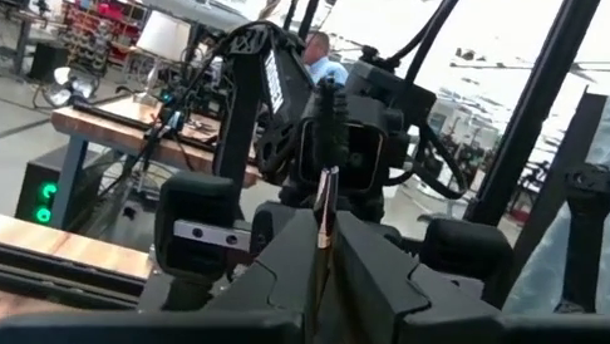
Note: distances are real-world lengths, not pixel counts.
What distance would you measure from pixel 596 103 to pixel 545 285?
1.078m

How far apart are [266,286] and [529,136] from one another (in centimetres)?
58.4

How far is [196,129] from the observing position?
176.1 cm

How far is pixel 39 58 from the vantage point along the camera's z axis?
4.688m

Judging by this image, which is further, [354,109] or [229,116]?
[229,116]

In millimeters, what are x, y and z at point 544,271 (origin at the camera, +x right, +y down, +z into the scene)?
(1297, 541, 2247)

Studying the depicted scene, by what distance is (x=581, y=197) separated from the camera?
675mm

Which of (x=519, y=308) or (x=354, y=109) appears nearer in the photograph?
(x=354, y=109)

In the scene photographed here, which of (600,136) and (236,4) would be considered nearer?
(600,136)

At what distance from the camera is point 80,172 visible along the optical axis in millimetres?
1580

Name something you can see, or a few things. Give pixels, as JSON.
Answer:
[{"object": "thin dark makeup brush handle", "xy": [324, 201]}, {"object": "thin brownish handle", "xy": [321, 227]}]

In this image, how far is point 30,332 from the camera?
3.4 cm

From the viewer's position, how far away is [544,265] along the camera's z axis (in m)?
2.259

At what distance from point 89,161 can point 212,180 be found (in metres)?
1.664

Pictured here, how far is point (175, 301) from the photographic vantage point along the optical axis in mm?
529

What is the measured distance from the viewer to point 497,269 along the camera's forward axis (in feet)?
0.685

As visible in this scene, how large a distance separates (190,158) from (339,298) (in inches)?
57.13

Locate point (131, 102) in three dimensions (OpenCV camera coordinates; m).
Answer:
(-0.842, -0.337, 1.927)
